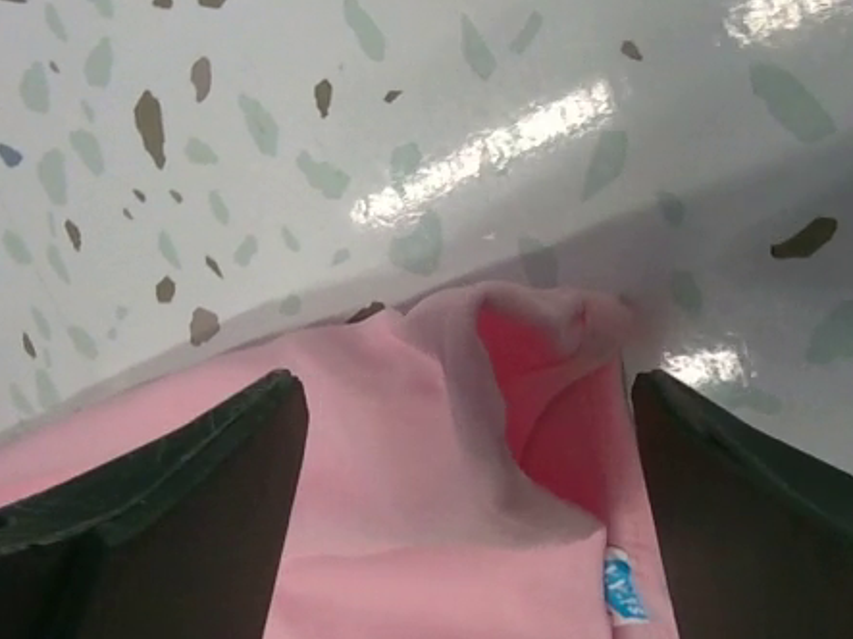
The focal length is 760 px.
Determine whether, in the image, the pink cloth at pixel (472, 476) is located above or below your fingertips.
below

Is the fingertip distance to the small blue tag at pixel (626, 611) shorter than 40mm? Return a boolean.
false

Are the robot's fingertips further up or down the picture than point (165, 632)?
up

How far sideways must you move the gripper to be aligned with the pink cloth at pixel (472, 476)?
right: 1mm

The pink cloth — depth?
203mm

